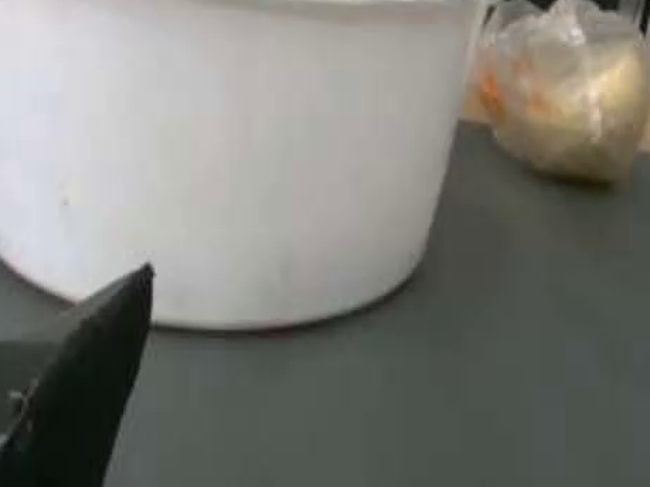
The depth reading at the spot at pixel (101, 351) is 112 mm.
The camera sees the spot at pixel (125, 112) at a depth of 214 mm.
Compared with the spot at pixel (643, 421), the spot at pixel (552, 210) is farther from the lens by 165 mm.
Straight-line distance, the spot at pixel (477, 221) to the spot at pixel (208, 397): 192 mm.
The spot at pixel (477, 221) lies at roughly 364 mm from the camera.
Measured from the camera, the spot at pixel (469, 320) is 276 mm away.
